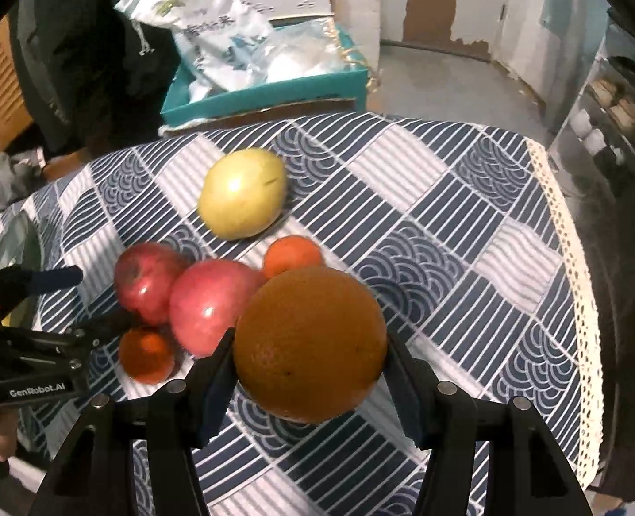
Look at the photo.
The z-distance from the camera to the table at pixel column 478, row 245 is 211 mm.
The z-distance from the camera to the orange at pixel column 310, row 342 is 83 mm.
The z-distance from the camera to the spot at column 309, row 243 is 194 mm.
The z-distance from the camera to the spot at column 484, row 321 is 185 mm.
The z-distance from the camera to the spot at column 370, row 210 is 237 mm.
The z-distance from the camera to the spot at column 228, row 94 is 353 mm.
